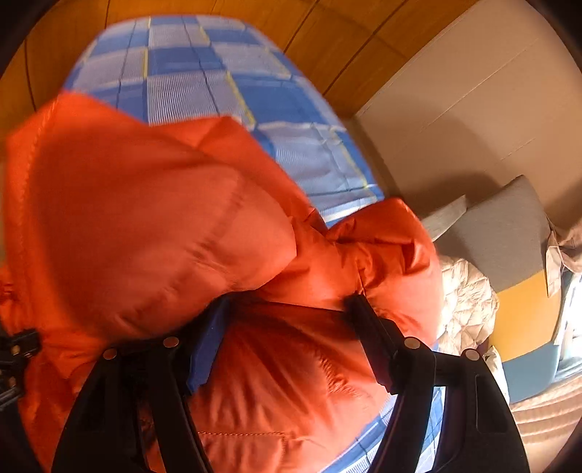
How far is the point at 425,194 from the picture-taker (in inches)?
43.22

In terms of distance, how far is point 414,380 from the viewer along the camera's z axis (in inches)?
2.01

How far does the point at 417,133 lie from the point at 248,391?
139.7 cm

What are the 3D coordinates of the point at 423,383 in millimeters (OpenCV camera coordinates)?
(40, 42, 49)

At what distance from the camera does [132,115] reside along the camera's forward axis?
0.209 metres

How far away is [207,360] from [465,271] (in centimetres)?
78.3

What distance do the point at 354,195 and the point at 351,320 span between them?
0.259 m

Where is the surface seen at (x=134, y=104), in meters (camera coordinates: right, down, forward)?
(-0.220, -0.197, 0.214)

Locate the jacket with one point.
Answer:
[146, 218]

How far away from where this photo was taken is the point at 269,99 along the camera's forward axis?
0.323m

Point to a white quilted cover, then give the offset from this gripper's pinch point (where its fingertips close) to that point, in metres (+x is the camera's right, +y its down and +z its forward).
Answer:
(466, 295), offset (0.591, 0.135, 0.441)

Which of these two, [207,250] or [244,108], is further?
[244,108]

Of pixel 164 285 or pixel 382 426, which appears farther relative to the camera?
pixel 382 426

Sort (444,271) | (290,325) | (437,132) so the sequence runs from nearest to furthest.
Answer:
(290,325)
(444,271)
(437,132)

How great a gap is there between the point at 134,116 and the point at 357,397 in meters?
0.369

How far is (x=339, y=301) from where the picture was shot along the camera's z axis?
0.108m

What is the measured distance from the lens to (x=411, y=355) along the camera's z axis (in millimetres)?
63

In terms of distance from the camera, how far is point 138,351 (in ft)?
0.208

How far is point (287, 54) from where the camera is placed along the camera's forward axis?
2.399 ft
